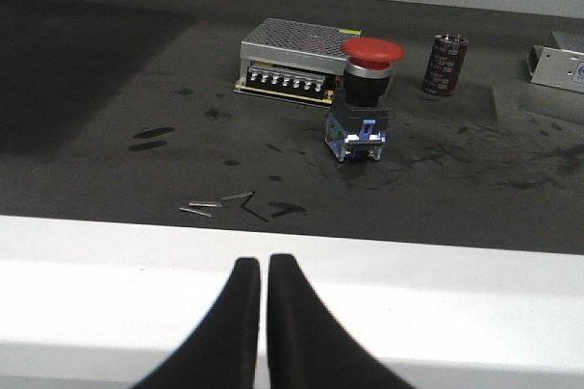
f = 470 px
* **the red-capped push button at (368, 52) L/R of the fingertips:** right
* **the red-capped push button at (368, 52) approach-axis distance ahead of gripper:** 196 millimetres
